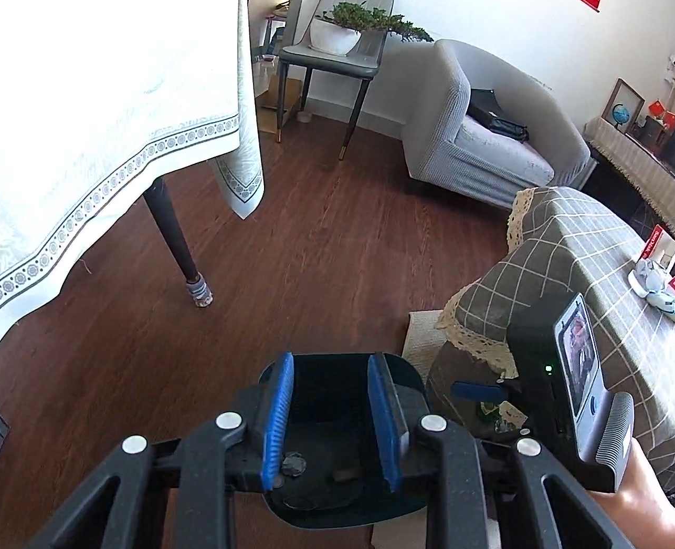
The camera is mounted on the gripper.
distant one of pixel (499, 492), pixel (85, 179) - pixel (85, 179)
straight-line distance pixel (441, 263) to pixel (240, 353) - 70.1 cm
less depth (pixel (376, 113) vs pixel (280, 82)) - pixel (280, 82)
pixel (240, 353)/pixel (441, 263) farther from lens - pixel (441, 263)
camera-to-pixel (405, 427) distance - 8.1 cm
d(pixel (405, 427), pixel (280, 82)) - 142.6 cm
